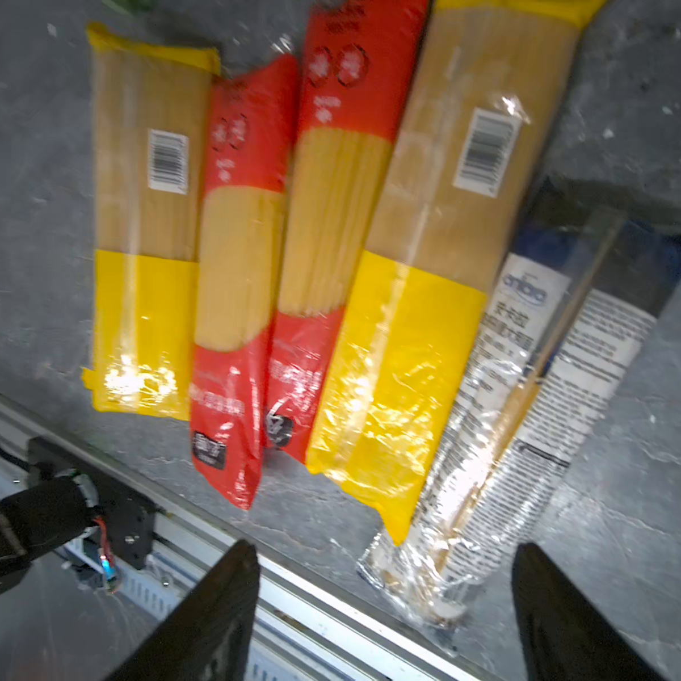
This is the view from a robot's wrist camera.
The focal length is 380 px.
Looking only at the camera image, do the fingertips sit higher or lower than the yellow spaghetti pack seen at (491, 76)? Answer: Lower.
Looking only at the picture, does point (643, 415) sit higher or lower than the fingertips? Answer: Higher.
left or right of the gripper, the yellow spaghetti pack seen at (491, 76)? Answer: Right.
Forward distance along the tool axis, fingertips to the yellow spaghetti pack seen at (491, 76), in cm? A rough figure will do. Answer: 17cm.
